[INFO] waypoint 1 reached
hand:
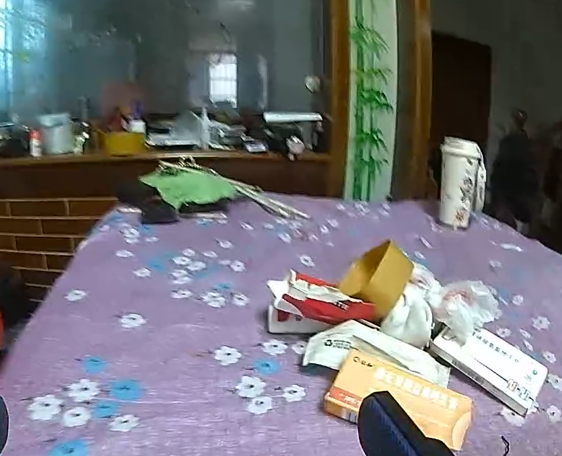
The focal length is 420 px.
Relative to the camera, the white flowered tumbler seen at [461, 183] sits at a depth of 815 millimeters.
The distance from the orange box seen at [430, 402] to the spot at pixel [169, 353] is 218 millimeters.
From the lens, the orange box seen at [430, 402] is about 261 millimeters away.
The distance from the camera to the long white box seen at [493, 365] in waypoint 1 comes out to 316 millimeters.
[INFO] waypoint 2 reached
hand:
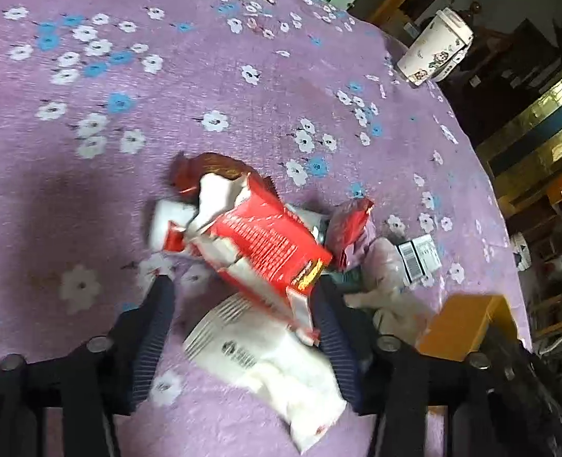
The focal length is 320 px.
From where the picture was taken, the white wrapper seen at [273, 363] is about 158 millimeters away.
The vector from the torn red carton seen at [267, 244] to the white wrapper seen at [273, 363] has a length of 65 millimeters.
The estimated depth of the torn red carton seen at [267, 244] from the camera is 147 millimeters.
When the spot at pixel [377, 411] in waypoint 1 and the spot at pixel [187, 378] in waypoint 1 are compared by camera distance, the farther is the spot at pixel [187, 378] in waypoint 1.
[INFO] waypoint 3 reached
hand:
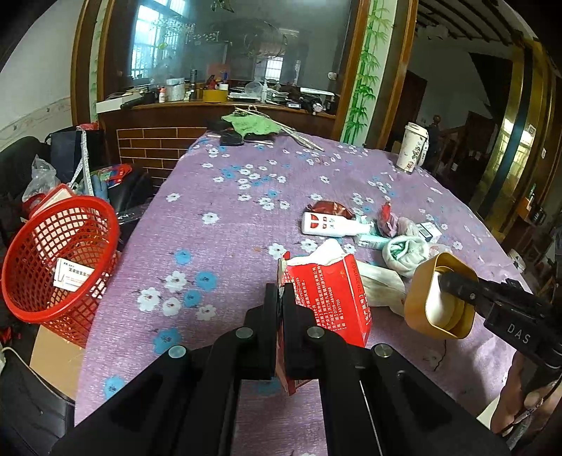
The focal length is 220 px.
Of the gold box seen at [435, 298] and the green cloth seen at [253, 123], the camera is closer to the gold box.
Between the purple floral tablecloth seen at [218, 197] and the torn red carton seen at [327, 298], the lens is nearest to the torn red carton.
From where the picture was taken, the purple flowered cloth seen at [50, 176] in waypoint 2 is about 155 millimeters away.
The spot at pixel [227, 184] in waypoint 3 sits 377 millimeters from the camera.
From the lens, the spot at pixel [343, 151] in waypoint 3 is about 677 millimeters away.
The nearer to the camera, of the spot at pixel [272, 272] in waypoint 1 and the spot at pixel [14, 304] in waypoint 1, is the spot at pixel [272, 272] in waypoint 1.
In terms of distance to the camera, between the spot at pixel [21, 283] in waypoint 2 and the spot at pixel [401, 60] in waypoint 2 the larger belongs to the spot at pixel [401, 60] in waypoint 2.
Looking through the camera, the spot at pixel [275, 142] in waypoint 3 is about 602 millimeters away.
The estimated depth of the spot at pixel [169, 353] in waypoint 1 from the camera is 334 millimeters.
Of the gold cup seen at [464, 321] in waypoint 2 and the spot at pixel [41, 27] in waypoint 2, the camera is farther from the spot at pixel [41, 27] in waypoint 2.
